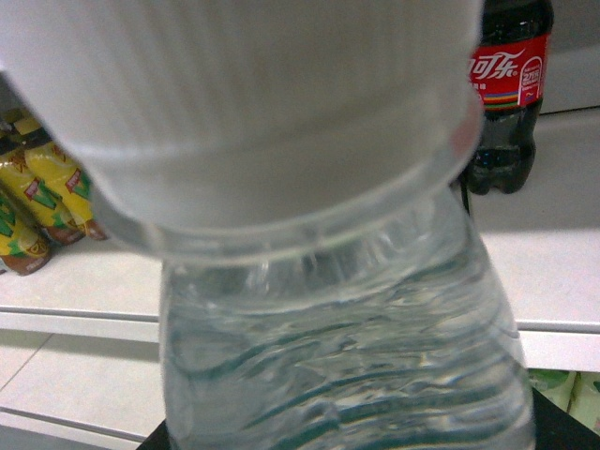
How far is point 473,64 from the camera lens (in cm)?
29.0

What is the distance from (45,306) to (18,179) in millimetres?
190

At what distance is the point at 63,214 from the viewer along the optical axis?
0.59m

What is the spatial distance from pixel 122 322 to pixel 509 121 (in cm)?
48.7

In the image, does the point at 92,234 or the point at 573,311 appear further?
the point at 92,234

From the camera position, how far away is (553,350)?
0.28 m

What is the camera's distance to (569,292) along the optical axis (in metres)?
0.31

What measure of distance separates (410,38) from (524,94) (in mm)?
165

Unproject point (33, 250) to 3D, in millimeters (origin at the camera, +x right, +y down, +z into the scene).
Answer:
(-431, 28, 587)

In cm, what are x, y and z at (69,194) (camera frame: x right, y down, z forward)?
(-34.4, -5.7, 54.2)

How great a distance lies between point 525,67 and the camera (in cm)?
32.7

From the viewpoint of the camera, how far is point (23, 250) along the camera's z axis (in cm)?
57.1

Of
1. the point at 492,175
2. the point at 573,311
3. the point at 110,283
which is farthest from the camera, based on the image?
the point at 110,283

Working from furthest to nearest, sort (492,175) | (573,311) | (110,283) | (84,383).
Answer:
(84,383) → (110,283) → (492,175) → (573,311)

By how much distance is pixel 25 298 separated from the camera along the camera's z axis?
574 millimetres

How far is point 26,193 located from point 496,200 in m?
0.65

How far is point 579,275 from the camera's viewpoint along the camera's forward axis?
12.79 inches

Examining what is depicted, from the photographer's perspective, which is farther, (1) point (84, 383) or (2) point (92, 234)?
(1) point (84, 383)

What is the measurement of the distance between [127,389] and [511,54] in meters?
0.78

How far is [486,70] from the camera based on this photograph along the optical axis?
310mm

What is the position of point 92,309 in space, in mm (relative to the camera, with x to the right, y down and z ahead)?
(-287, 103, 499)

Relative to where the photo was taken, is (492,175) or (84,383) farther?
(84,383)

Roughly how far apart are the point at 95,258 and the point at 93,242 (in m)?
0.06
